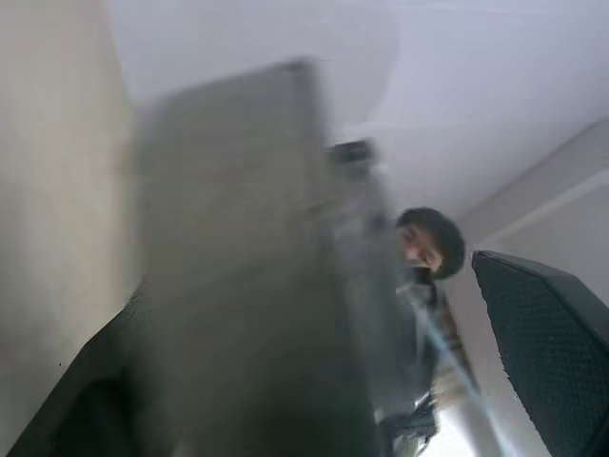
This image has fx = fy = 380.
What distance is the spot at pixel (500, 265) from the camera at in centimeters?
9.0 centimetres
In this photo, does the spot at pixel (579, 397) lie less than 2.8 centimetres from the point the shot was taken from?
no
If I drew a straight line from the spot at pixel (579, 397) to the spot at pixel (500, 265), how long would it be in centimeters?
3.4 centimetres
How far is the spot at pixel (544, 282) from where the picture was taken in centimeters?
7.1 centimetres
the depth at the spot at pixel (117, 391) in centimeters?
6.6 centimetres
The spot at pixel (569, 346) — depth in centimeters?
6.5 centimetres
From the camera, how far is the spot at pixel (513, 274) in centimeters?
8.3 centimetres
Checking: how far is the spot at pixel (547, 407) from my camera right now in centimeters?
6.9 centimetres
